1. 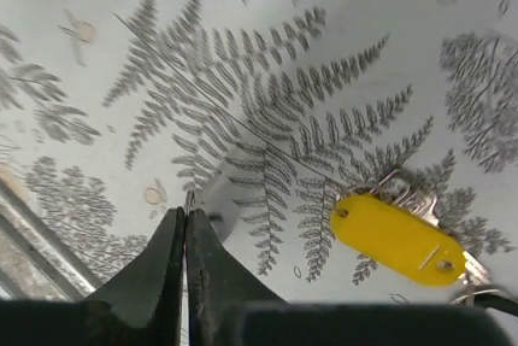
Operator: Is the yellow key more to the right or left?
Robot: right
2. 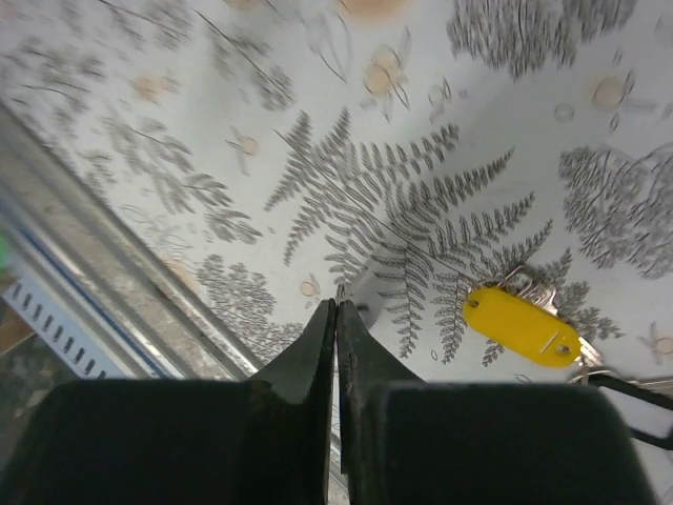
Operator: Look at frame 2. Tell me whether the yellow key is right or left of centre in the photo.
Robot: right
